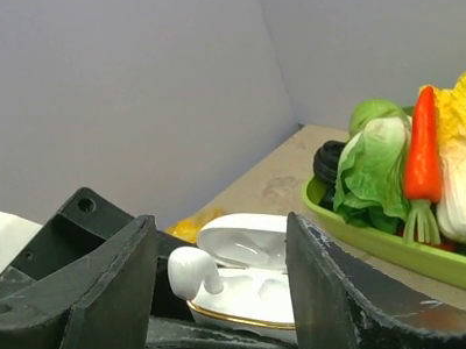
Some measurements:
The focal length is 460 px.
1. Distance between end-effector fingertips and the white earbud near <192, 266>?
0.022 m
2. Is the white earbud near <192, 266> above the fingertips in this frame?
no
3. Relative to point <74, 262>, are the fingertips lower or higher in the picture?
higher
